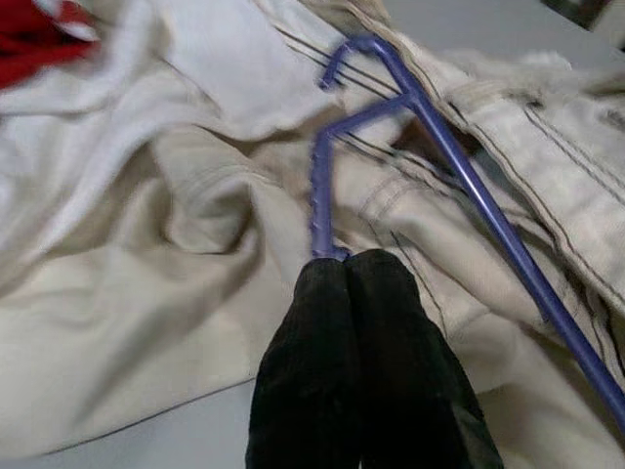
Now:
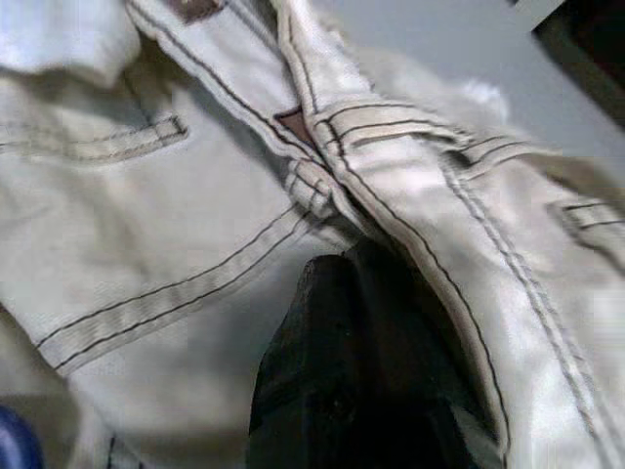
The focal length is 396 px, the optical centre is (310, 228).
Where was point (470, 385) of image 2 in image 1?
on the gripper
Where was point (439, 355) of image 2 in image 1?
on the gripper
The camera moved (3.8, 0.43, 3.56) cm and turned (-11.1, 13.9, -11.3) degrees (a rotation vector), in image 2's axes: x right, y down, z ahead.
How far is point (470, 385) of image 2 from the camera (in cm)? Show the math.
In image 1: it moves with the camera, so can't triangulate
Depth by eye: about 6.3 cm
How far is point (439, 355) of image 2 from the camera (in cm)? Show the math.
In image 1: it moves with the camera, so can't triangulate
Depth by eye: about 6.2 cm
